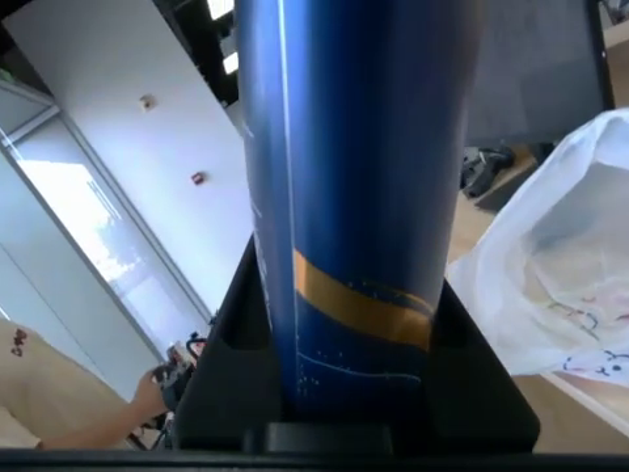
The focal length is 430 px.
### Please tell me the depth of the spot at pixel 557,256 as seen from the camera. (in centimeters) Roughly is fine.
57

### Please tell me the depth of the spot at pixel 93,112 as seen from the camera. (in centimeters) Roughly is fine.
390

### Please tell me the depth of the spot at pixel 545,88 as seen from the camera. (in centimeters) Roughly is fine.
63

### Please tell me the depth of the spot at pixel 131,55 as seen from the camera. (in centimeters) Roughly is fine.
381

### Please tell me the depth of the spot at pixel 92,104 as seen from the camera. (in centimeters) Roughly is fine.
388

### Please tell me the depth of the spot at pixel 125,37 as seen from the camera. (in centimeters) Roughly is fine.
377

